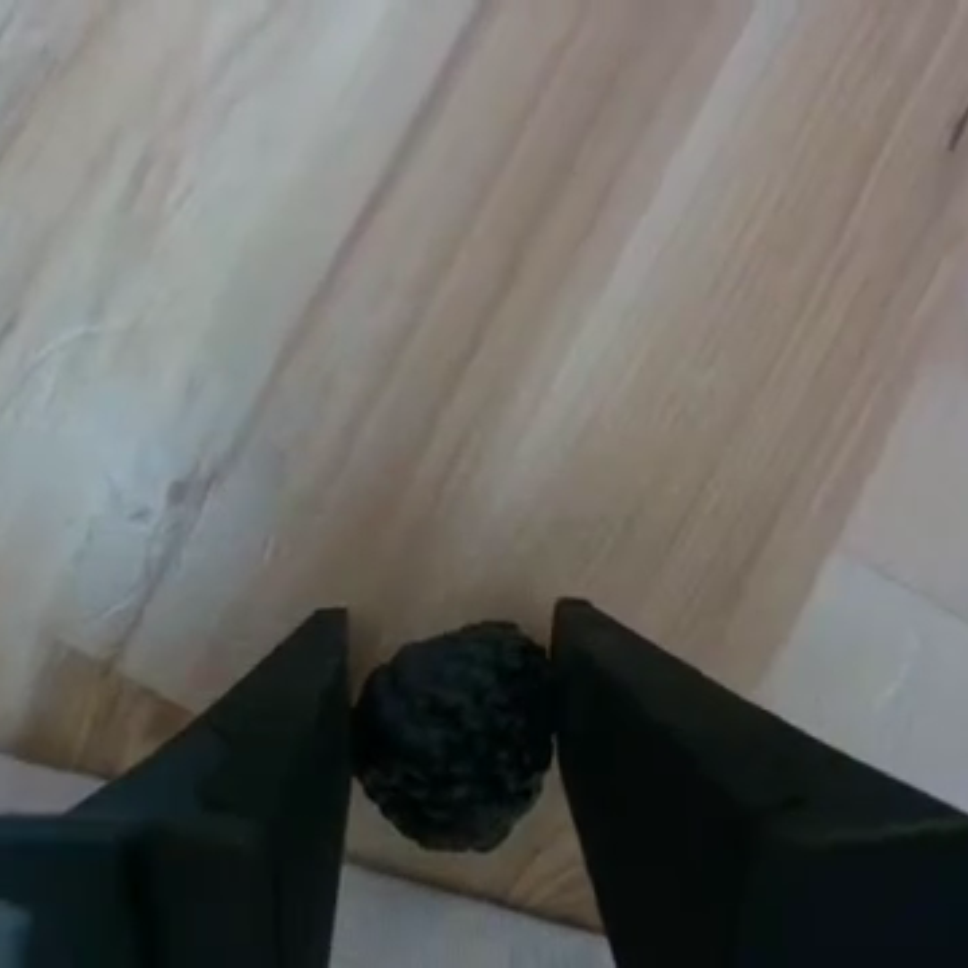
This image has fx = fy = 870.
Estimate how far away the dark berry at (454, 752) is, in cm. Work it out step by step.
Real size: about 2.5 cm
Opposite edges: (454, 630), (454, 851)
Size in the image = 851 - 630 = 221 px
Distance from the camera = focal length * real size / size in the image = 870 * 2.5 / 221 = 9.8 cm
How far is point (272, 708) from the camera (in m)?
0.076
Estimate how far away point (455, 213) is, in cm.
11.6
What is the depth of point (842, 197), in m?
0.119
